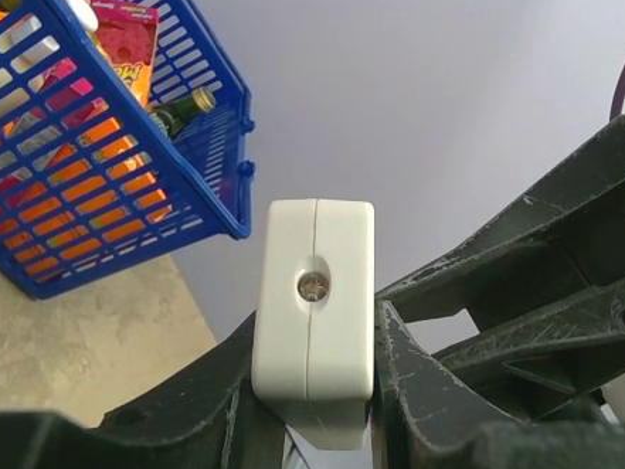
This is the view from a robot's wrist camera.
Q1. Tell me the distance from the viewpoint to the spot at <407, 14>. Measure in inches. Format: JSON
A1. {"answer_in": 29.5}

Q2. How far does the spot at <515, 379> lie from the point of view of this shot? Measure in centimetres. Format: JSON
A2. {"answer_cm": 19.2}

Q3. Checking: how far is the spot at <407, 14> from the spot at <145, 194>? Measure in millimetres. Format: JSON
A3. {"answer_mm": 485}

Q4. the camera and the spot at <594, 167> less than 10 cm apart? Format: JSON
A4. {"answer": false}

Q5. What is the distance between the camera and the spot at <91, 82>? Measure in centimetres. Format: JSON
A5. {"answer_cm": 39.3}

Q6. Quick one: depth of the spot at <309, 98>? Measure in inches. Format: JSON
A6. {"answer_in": 30.9}

